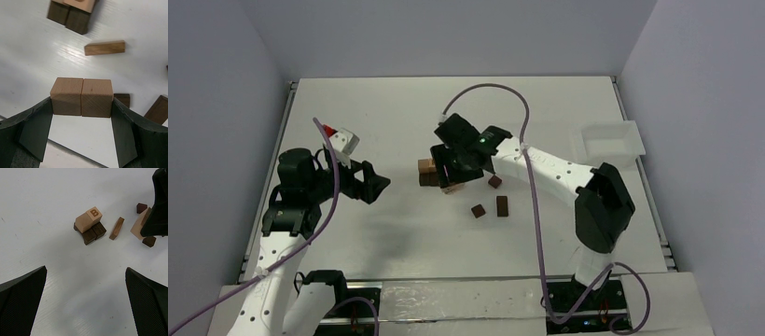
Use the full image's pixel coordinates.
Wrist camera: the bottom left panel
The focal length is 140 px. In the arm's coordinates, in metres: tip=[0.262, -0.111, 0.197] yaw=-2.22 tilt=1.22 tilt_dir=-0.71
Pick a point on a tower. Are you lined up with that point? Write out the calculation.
Tower: pixel (90, 226)
Spot straight below the gripper: (74, 285)
Gap right in the picture ≈ 0.028 m
Gap up in the picture ≈ 0.138 m
Picture right, in the arm's axes = (cos(yaw), sin(yaw)) = (cos(-2.22), sin(-2.22)) = (-0.605, -0.797)
Picture up, in the arm's axes = (-sin(yaw), cos(yaw)) = (0.797, -0.605)
Move = gap right * picture right + gap up * picture up = 0.028 * (-0.605, -0.797) + 0.138 * (0.797, -0.605) = (0.093, -0.106) m
New position = tip + move = (0.262, -0.111) + (0.093, -0.106) = (0.355, -0.217) m
Distance to move = sqrt(0.093^2 + (-0.106)^2) = 0.141 m
Lined up (within 0.02 m)? 0.141 >= 0.02, so no
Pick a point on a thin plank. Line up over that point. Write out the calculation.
Thin plank: pixel (116, 228)
Spot straight below the gripper: (74, 285)
Gap right in the picture ≈ 0.100 m
Gap up in the picture ≈ 0.149 m
Picture right, in the arm's axes = (cos(yaw), sin(yaw)) = (cos(-2.22), sin(-2.22)) = (-0.605, -0.797)
Picture up, in the arm's axes = (-sin(yaw), cos(yaw)) = (0.797, -0.605)
Move = gap right * picture right + gap up * picture up = 0.100 * (-0.605, -0.797) + 0.149 * (0.797, -0.605) = (0.058, -0.170) m
New position = tip + move = (0.262, -0.111) + (0.058, -0.170) = (0.320, -0.281) m
Distance to move = sqrt(0.058^2 + (-0.170)^2) = 0.180 m
Already lined up (within 0.02 m)? 0.180 >= 0.02, so no
